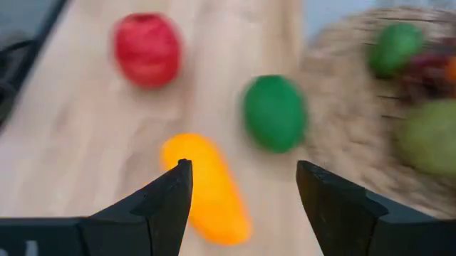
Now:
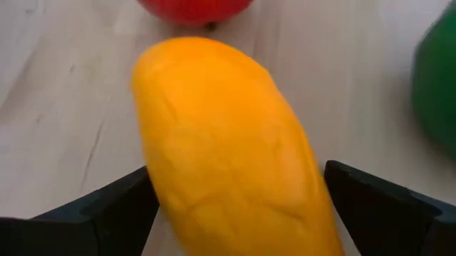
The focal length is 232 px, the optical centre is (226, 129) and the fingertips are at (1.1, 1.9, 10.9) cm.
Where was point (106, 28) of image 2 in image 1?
[104, 87]
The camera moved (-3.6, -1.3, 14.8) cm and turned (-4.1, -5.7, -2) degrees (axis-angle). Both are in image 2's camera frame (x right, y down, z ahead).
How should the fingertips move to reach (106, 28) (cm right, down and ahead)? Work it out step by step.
In image 1: (104, 87)
Lens distortion: small
With the camera's turn undone = (104, 87) rotated by (4.1, 5.7, 2) degrees = (132, 68)
Disparity in y = 68 - 28 = 40 px
Pixels from centre = 68 - 129 = -61 px
Depth = (focal length × move down - pixels from centre × move ahead) / disparity = (232 × (-1.3) - (-61) × 14.8) / 40 = (-301.6 - (-902.8)) / 40 = 601.2 / 40 = 15.0 cm
Right of the camera ≈ -7.9 cm
Down from the camera ≈ -6.7 cm
From the fingertips = (right, down, depth) - fingertips = (-7.9, -6.7, 15.0) - (1.1, 1.9, 10.9) = (-9.0, -8.6, 4.1) cm
Is that point where the fingertips would close? no
